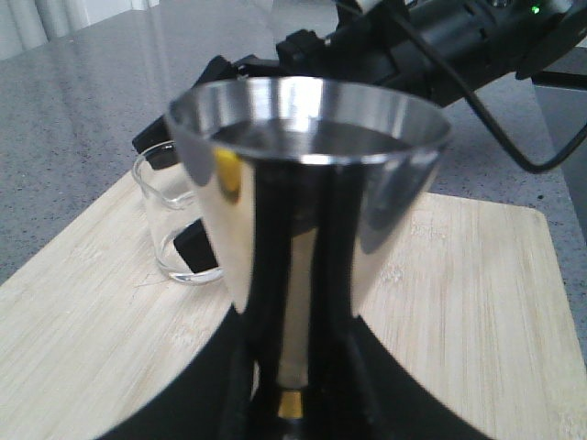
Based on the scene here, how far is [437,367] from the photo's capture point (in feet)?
0.64

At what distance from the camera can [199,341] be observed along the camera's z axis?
0.679ft

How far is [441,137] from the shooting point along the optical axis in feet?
0.23

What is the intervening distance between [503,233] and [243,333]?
0.23 metres

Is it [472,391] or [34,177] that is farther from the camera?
[34,177]

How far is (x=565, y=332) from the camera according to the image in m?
0.21

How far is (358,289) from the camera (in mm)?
73

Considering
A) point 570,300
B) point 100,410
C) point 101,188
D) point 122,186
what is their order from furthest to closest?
1. point 101,188
2. point 122,186
3. point 570,300
4. point 100,410

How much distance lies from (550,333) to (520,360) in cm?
2.5

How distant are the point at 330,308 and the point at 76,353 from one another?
0.565 ft

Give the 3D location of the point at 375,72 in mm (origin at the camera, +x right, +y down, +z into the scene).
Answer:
(40, -63, 222)

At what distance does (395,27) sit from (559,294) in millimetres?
158

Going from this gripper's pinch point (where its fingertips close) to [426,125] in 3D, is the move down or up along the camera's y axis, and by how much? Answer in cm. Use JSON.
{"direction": "up", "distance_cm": 4.6}

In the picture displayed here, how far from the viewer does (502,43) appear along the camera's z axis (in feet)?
0.78

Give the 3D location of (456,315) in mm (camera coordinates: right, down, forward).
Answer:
(78, 55, 219)

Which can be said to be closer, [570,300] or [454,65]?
[454,65]

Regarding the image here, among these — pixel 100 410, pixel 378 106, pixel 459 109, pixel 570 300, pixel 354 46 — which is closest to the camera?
pixel 378 106

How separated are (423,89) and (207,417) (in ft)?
0.66

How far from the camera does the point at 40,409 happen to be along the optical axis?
0.592ft

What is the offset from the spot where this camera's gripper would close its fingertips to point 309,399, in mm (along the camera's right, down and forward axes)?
(4, 7, -24)

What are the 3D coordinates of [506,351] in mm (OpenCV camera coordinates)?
(94, 67, 203)

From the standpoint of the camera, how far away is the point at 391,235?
0.215ft

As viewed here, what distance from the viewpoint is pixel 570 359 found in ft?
0.65

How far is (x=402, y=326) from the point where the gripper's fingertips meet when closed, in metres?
0.11

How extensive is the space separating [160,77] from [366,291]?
50.5 cm

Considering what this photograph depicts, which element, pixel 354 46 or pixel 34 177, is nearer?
pixel 354 46

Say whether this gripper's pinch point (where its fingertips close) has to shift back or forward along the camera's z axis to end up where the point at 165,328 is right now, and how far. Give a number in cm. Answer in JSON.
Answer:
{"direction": "forward", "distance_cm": 9.7}
